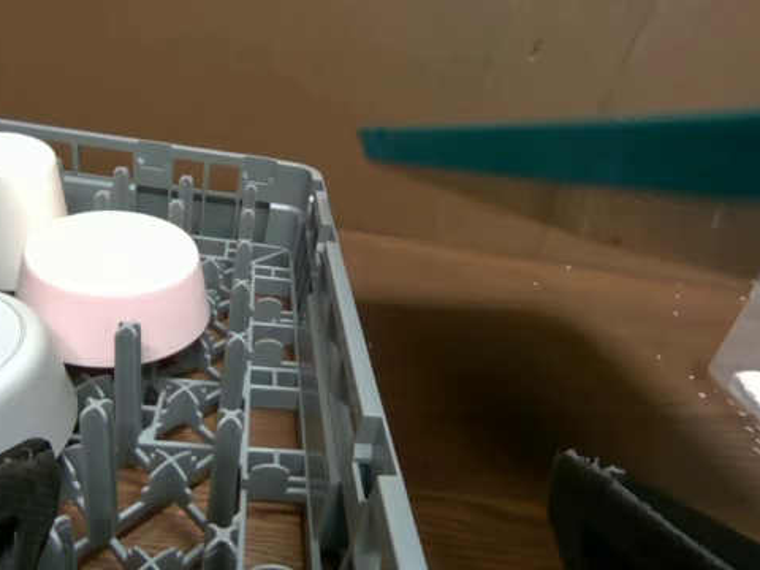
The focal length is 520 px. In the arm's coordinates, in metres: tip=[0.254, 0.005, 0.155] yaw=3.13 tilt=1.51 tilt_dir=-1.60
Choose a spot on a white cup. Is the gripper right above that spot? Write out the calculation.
White cup: at (8, 182)
Where the gripper would land: below the image
Gap right in the image ~ -0.169 m
Gap up in the image ~ 0.227 m
Image right, in the arm's axes = (cos(yaw), sin(yaw)) = (cos(3.13), sin(3.13)) = (-1.000, 0.012)
Image up, in the arm's axes = (-sin(yaw), cos(yaw)) = (-0.012, -1.000)
Move = gap right * image right + gap up * image up = -0.169 * (-1.000, 0.012) + 0.227 * (-0.012, -1.000) = (0.166, -0.229) m
New position = tip + move = (0.254, 0.005) + (0.166, -0.229) = (0.420, -0.224) m
Length of the move = sqrt(0.166**2 + (-0.229)**2) = 0.283 m
Lined up (within 0.02 m)? 0.283 >= 0.02, so no
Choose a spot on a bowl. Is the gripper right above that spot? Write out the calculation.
Bowl: at (110, 263)
Where the gripper would land: below the image
Gap right in the image ~ -0.096 m
Gap up in the image ~ 0.190 m
Image right, in the arm's axes = (cos(yaw), sin(yaw)) = (cos(3.13), sin(3.13)) = (-1.000, 0.012)
Image up, in the arm's axes = (-sin(yaw), cos(yaw)) = (-0.012, -1.000)
Move = gap right * image right + gap up * image up = -0.096 * (-1.000, 0.012) + 0.190 * (-0.012, -1.000) = (0.094, -0.191) m
New position = tip + move = (0.254, 0.005) + (0.094, -0.191) = (0.348, -0.186) m
Length of the move = sqrt(0.094**2 + (-0.191)**2) = 0.213 m
Lined up (within 0.02 m)? 0.213 >= 0.02, so no
